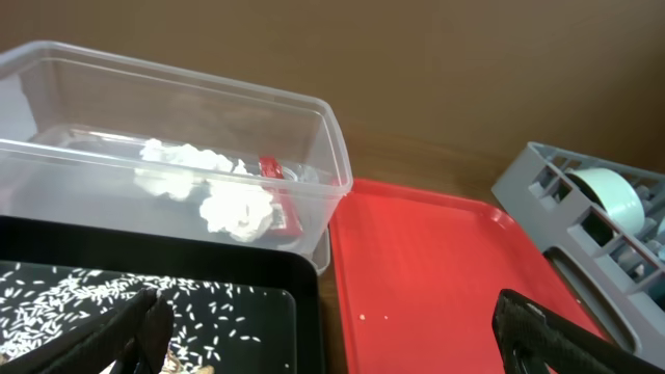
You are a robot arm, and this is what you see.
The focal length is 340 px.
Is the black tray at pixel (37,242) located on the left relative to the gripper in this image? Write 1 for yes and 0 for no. 1
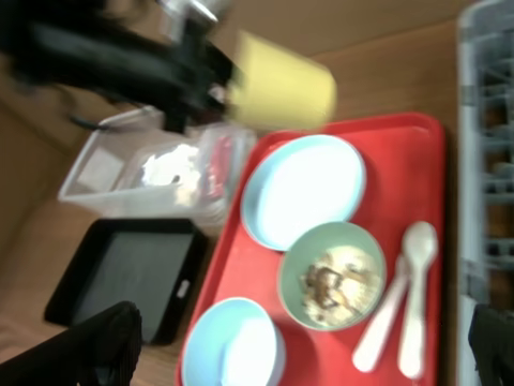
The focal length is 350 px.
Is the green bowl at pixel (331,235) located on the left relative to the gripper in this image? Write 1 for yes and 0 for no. 0
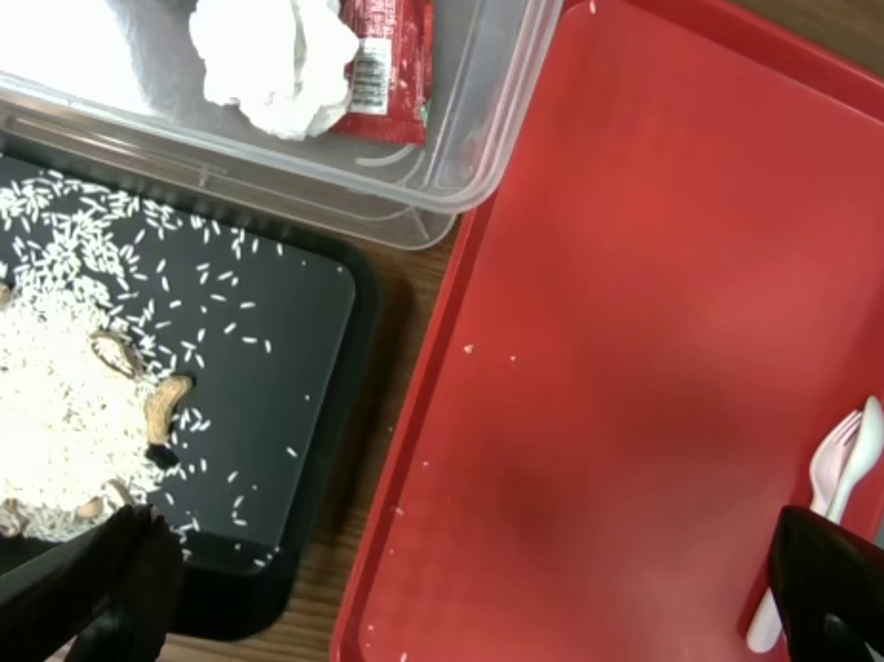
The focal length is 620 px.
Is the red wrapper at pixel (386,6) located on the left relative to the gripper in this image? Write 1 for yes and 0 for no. 1
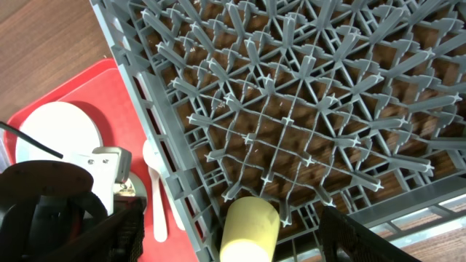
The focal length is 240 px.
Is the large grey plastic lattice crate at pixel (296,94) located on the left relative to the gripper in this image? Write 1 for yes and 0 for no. 0
